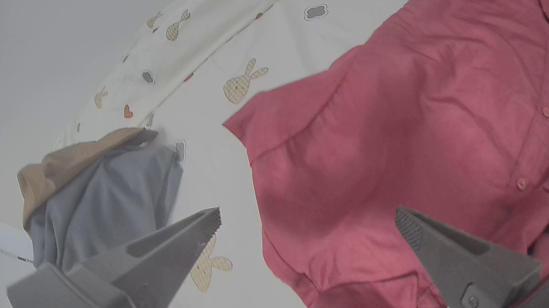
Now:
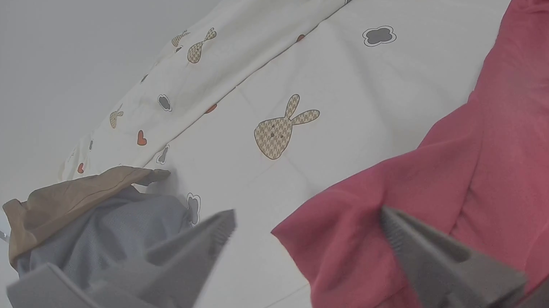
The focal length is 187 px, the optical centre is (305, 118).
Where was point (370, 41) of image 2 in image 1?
[309, 16]
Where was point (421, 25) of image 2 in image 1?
[348, 2]
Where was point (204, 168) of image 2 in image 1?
[187, 120]
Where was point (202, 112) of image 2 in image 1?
[181, 80]
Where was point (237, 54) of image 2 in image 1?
[208, 31]
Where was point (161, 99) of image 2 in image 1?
[144, 74]
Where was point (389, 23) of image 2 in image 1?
[325, 2]
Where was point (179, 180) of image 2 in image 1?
[166, 135]
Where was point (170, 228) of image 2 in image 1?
[163, 165]
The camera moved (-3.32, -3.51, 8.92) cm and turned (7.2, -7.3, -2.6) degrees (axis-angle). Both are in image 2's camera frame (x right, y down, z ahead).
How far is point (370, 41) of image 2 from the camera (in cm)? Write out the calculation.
Same point in image 1: (309, 16)
Lens distortion: too large to triangulate
Depth ≈ 23.3 cm
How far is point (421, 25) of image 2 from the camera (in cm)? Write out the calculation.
Same point in image 1: (348, 2)
Lens distortion: too large to triangulate
Depth ≈ 21.0 cm
